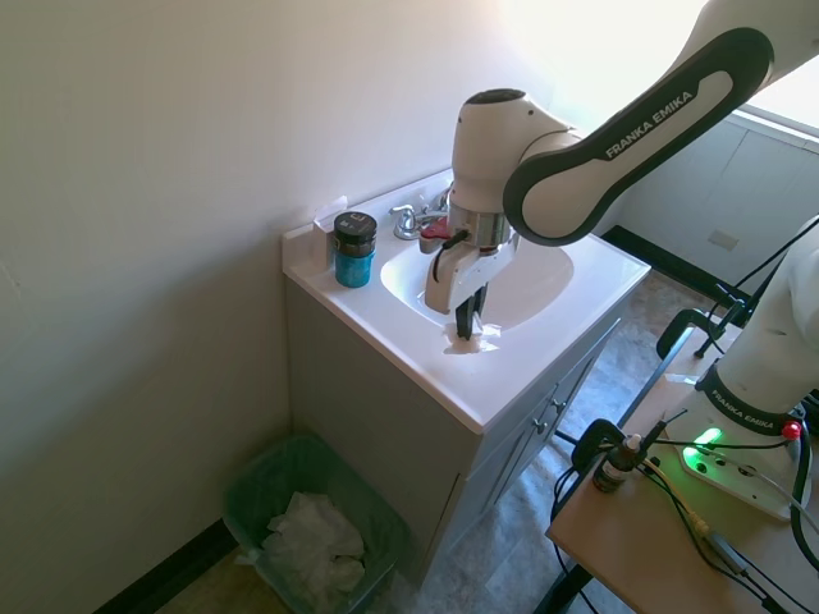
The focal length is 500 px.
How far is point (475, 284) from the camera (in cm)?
68.9
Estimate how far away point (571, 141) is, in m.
0.56
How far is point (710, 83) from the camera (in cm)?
43.2
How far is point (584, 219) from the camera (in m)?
0.50
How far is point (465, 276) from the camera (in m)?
0.66
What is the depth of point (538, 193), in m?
0.50
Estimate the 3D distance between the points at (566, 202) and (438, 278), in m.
0.19
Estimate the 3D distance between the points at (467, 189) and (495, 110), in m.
0.10
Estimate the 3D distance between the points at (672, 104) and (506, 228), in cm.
23.8
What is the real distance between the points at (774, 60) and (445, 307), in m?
0.41
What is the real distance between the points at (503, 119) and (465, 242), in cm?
15.7
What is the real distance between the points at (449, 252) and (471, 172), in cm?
10.0
